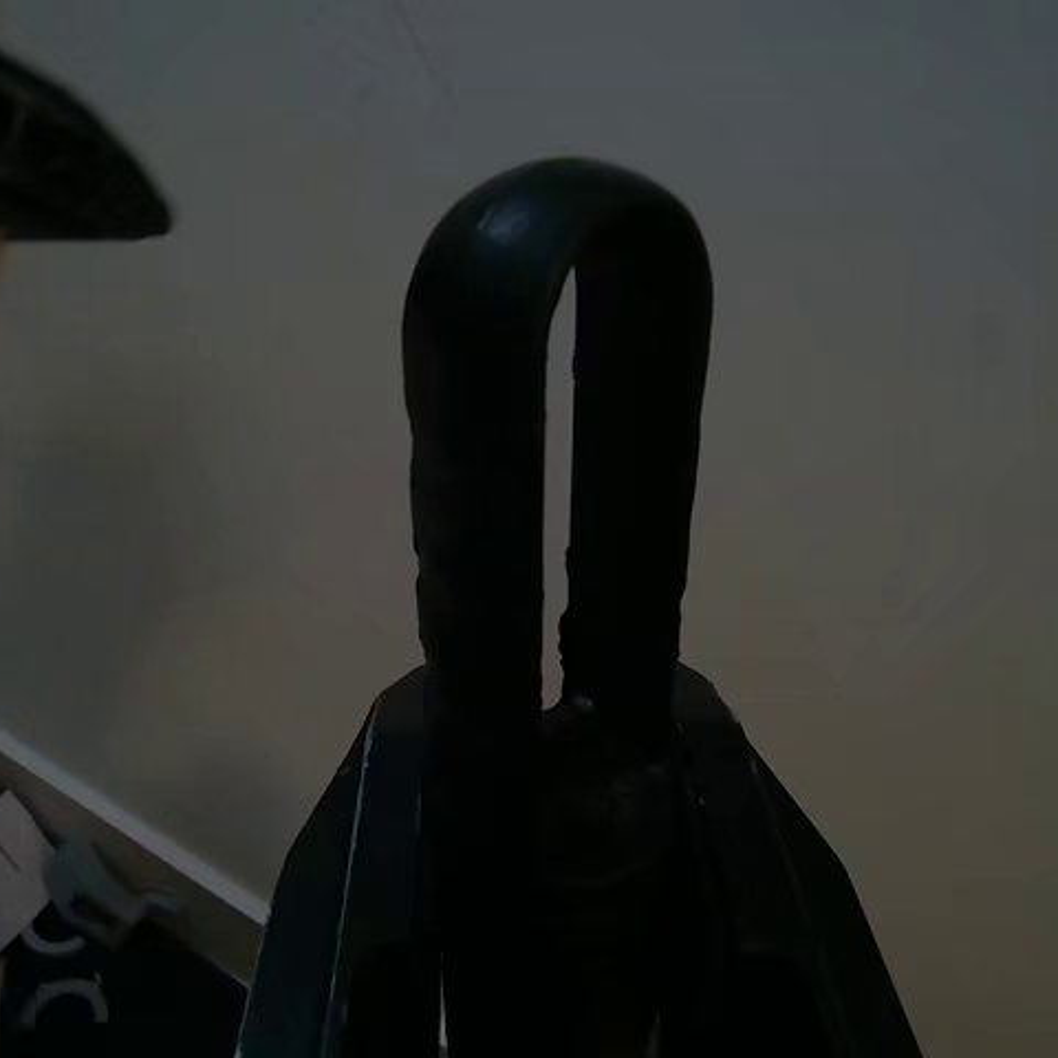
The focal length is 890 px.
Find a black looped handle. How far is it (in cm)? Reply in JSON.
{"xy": [519, 276], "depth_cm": 6.1}
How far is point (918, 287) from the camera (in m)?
0.291
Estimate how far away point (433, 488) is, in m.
0.067
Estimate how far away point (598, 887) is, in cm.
7.1
